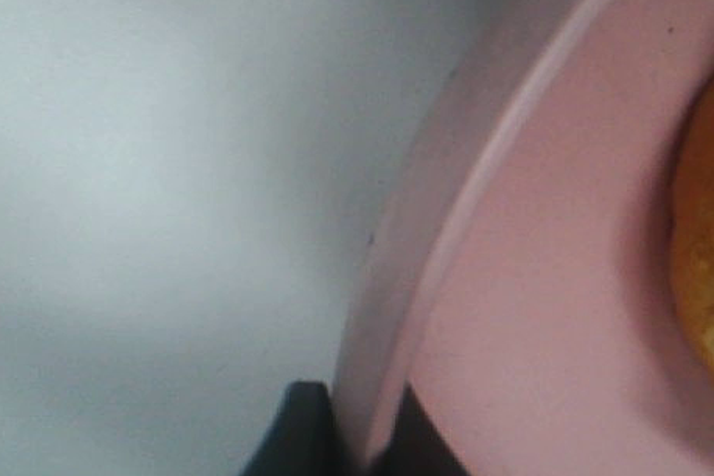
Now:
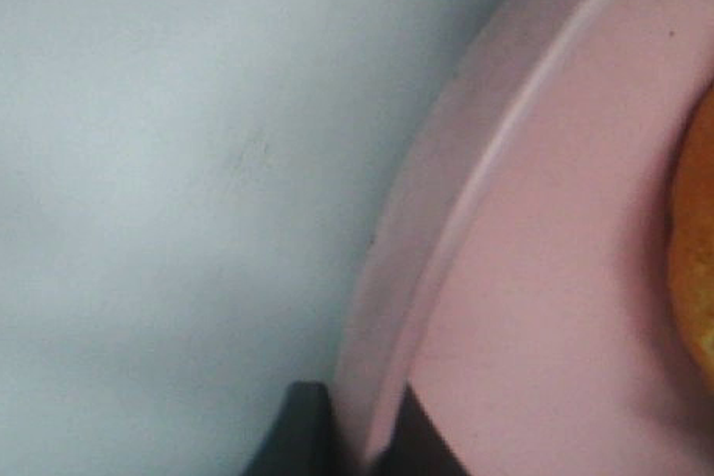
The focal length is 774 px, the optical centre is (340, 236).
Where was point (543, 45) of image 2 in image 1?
moved
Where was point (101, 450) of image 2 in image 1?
hidden
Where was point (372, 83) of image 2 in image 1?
hidden
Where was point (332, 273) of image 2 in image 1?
hidden
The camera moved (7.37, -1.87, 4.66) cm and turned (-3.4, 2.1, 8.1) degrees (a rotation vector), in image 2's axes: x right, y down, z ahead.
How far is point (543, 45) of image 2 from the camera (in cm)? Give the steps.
In image 1: it moved, so can't triangulate
Estimated depth ≈ 8.8 cm
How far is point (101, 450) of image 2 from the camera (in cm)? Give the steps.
In image 1: hidden, so can't triangulate
Estimated depth ≈ 20.9 cm
